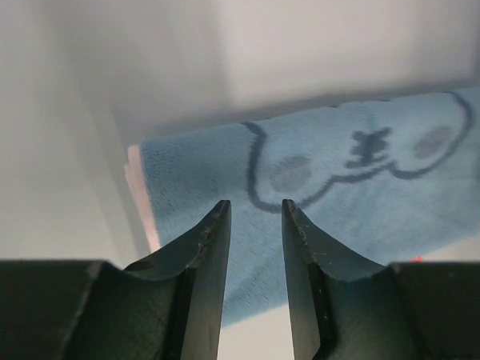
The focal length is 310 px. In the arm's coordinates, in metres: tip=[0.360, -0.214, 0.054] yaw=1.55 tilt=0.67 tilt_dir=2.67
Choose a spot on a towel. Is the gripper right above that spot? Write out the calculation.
Towel: pixel (392, 175)
Where the gripper would land: (242, 199)
Gap right in the image ≈ 0.109 m
Gap up in the image ≈ -0.002 m
Image right, in the arm's axes = (cos(yaw), sin(yaw)) = (cos(1.55), sin(1.55)) = (0.021, 1.000)
Image up, in the arm's axes = (-sin(yaw), cos(yaw)) = (-1.000, 0.021)
Move = gap right × image right + gap up × image up = 0.109 × (0.021, 1.000) + (-0.002) × (-1.000, 0.021) = (0.004, 0.109) m
New position = tip + move = (0.360, -0.214) + (0.004, 0.109) = (0.364, -0.105) m
Distance to move = √(0.004² + 0.109²) = 0.109 m
Lined up (within 0.02 m)? 0.109 ≥ 0.02, so no
